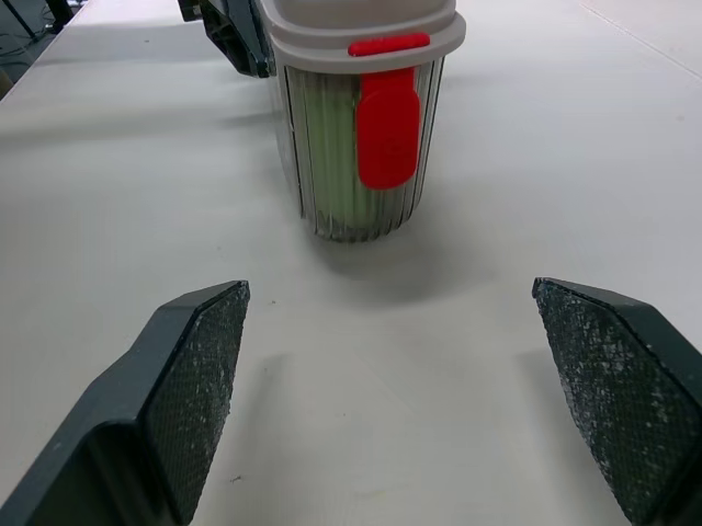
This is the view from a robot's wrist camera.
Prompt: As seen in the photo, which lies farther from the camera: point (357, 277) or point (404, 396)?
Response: Point (357, 277)

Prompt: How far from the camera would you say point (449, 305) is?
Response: 15.6 centimetres

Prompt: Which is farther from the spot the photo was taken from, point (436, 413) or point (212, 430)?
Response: Point (436, 413)

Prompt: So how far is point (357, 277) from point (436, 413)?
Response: 6.4 centimetres

